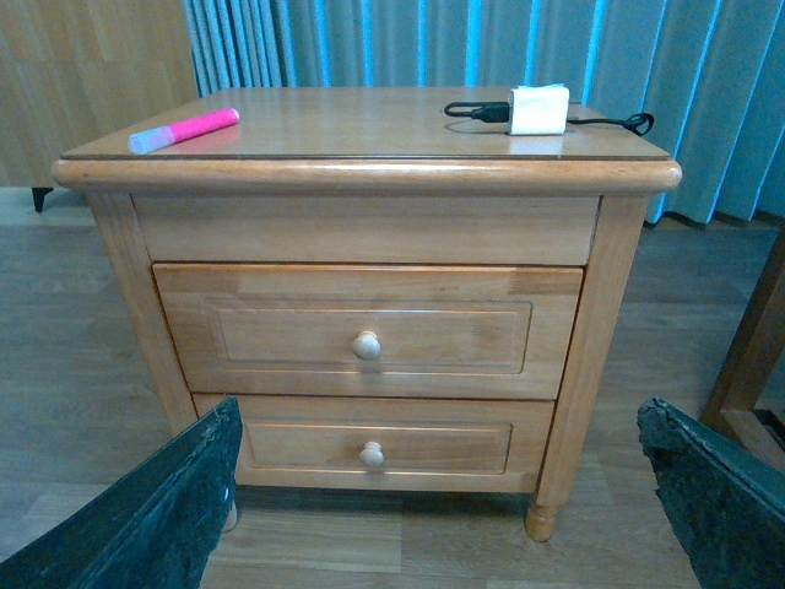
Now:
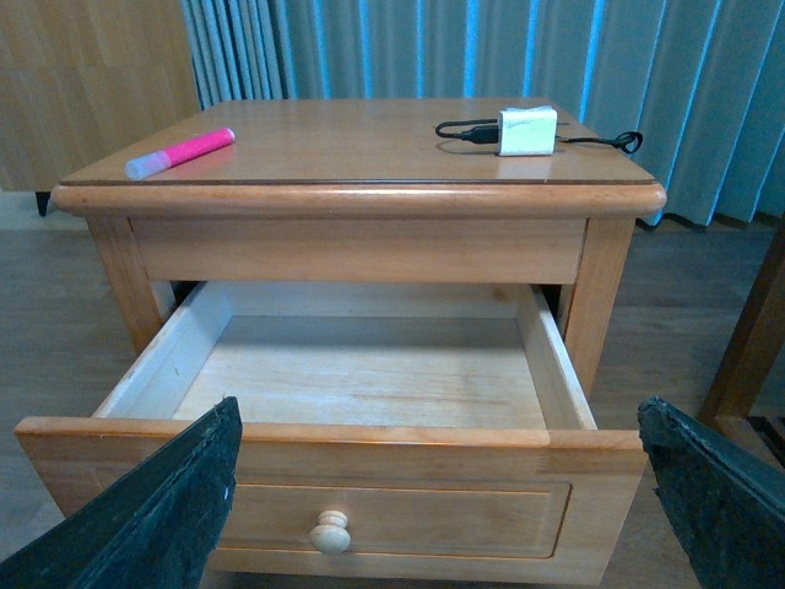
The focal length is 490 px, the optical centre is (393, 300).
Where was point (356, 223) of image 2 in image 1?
[364, 201]
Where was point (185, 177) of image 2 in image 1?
[190, 152]
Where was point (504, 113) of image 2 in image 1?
[515, 91]
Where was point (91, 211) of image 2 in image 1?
[92, 187]
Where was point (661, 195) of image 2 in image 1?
[677, 172]
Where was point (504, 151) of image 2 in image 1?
[515, 130]
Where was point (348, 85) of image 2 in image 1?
[349, 80]
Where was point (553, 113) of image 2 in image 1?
[566, 91]
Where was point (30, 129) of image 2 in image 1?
[27, 123]
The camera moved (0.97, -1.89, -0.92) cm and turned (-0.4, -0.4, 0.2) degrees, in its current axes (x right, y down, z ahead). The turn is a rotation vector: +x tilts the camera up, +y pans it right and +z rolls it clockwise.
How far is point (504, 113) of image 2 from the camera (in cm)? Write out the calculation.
Match in image 1: (515, 91)
Lens distortion: small
With the camera's turn undone = (515, 91) rotated by (0.4, 0.4, -0.2) degrees = (518, 86)
Shift in y = 86 − 113 = -27 px
Pixels from centre = 86 − 300 = -214 px
Depth = (focal length × move down − pixels from centre × move ahead) / shift = (490 × (-1.89) − (-214) × (-0.92)) / (-27) = (-926.1 − 196.88) / (-27) = -1122.98 / (-27) = 41.6 cm
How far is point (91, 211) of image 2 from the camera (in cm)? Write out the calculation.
Match in image 1: (92, 187)
Lens distortion: small
With the camera's turn undone = (92, 187) rotated by (0.4, 0.4, -0.2) degrees = (96, 185)
Shift in y = 185 − 211 = -26 px
Pixels from centre = 185 − 300 = -115 px
Depth = (focal length × move down − pixels from centre × move ahead) / shift = (490 × (-1.89) − (-115) × (-0.92)) / (-26) = (-926.1 − 105.8) / (-26) = -1031.9 / (-26) = 39.7 cm
